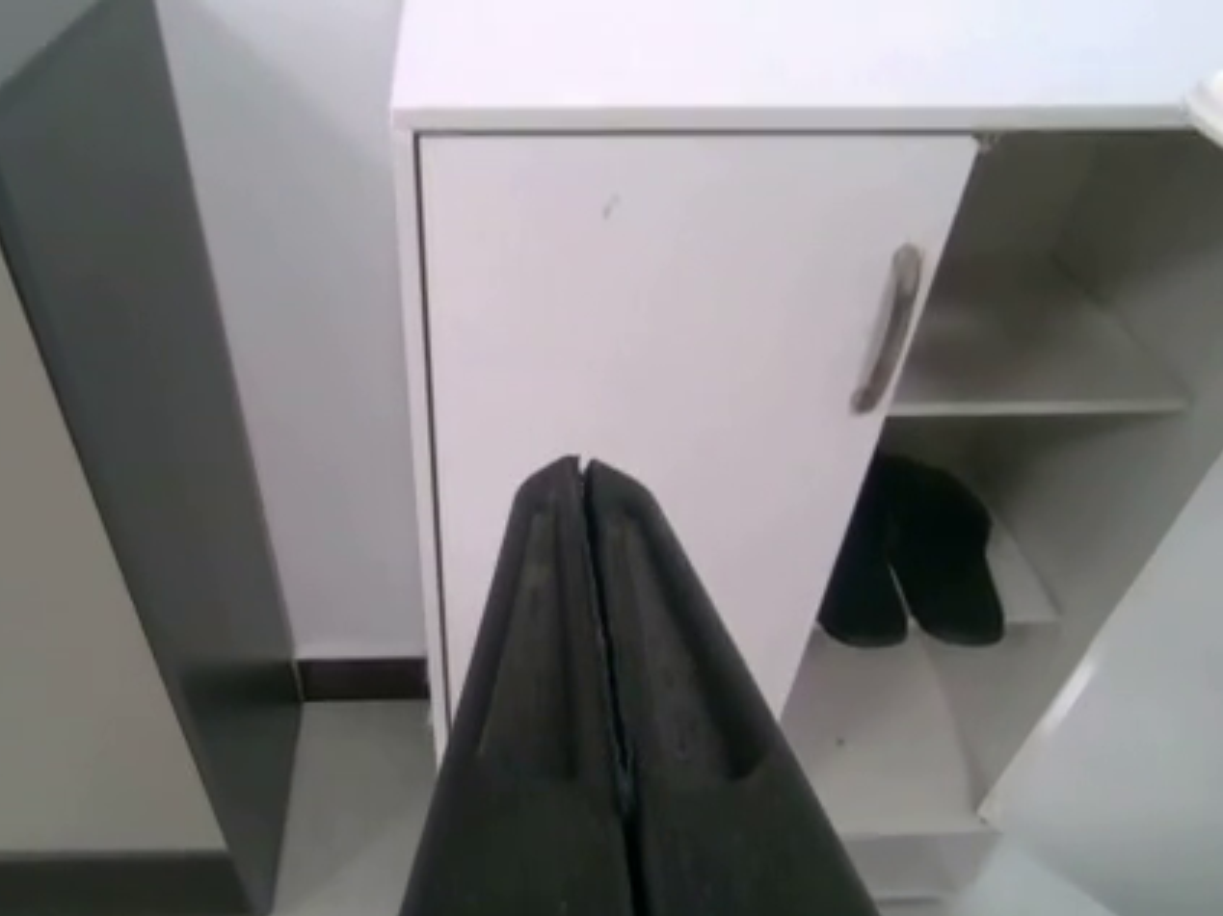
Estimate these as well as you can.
First claim: the handle at pixel (x=903, y=273) is not nearer the camera than the black slipper at pixel (x=935, y=510). Second claim: the black slipper at pixel (x=935, y=510) is not nearer the camera than the handle at pixel (x=903, y=273). Which is accurate, the first claim or the second claim?
=> The second claim.
In a 1x2 grid whose cells are indexed by decreasing x, which cell contains the dark baseboard at pixel (x=339, y=677), column 0 or column 1?
=> Column 1.
With a dark bar growing down from the image's top, would the handle at pixel (x=903, y=273) stay uncovered longer than the black slipper at pixel (x=935, y=510)?
=> No.
